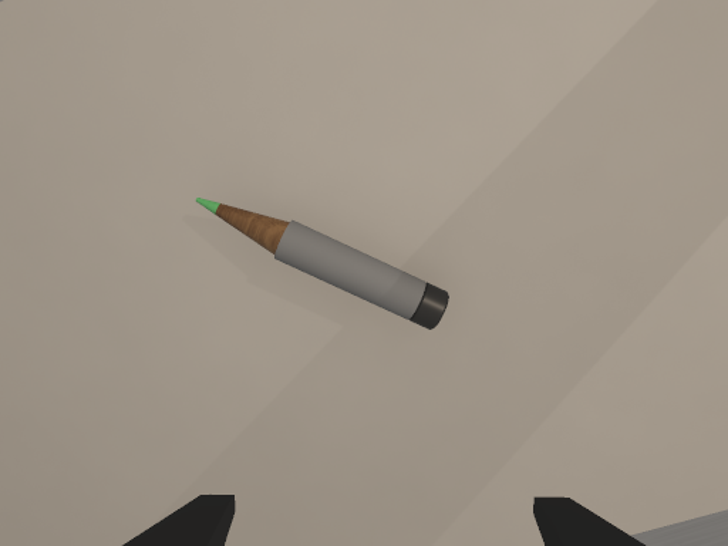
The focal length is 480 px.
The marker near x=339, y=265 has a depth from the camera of 19.6 centimeters.
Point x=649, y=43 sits 18.6 centimeters from the camera.
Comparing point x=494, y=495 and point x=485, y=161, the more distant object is point x=494, y=495.
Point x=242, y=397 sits 23.3 centimeters from the camera.
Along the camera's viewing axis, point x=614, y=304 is 21.1 centimeters out.
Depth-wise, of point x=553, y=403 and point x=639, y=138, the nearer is point x=639, y=138.
